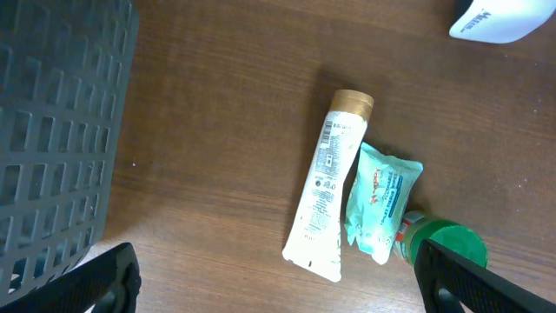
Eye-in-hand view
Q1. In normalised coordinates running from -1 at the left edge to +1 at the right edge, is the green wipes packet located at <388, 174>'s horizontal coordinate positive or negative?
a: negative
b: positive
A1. b

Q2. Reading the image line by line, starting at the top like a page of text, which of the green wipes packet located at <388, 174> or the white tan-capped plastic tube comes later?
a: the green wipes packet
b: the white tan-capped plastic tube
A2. b

